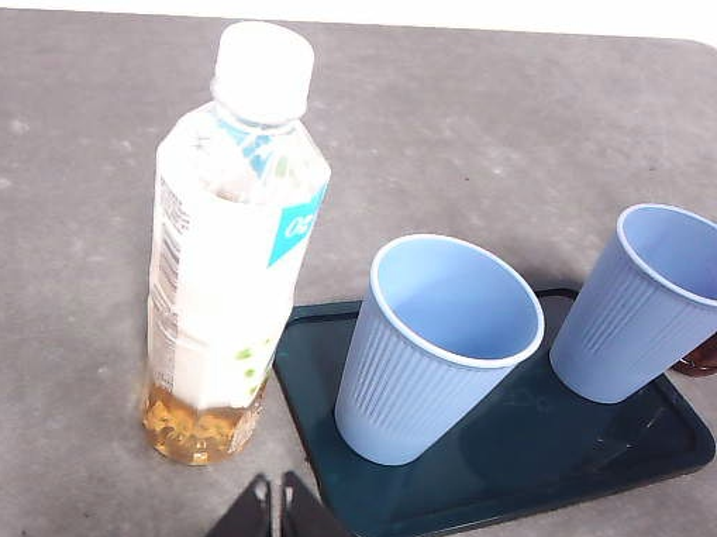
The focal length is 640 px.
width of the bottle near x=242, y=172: 0.059m
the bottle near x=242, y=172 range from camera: 0.215m
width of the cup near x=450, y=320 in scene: 0.074m
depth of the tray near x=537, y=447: 0.383m
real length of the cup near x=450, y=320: 0.117m
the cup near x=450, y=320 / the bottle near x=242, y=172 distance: 0.168m
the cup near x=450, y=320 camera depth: 0.340m
